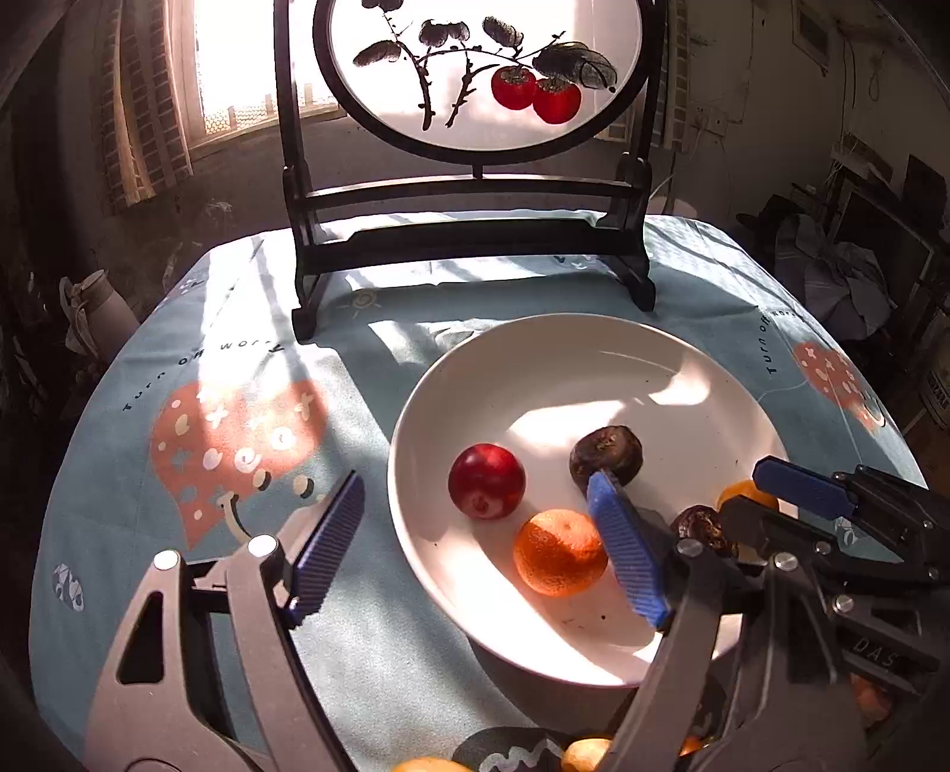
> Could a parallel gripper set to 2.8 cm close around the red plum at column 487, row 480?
no
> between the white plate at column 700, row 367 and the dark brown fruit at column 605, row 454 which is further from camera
The farther one is the white plate.
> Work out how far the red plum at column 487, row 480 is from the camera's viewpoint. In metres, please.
It's roughly 0.172 m from the lens.
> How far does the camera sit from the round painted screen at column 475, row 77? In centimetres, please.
I'd say 24.2 cm.
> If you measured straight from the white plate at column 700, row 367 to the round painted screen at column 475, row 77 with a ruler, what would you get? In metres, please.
They're about 0.314 m apart.
